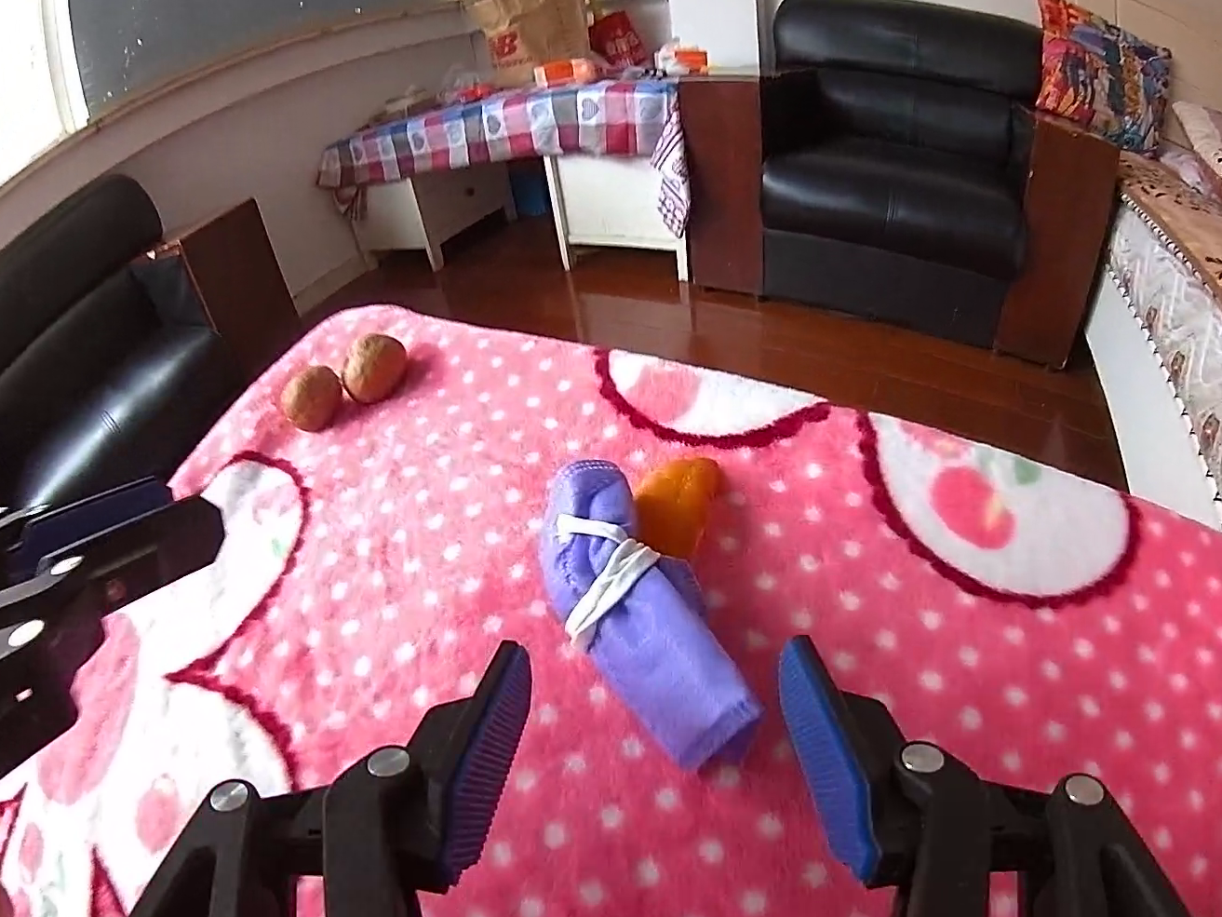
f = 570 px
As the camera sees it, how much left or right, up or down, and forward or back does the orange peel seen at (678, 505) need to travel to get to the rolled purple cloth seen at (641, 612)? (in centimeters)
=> Left: 1.1 centimetres, then down: 2.8 centimetres, then back: 4.4 centimetres
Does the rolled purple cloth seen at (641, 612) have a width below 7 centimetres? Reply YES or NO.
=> YES
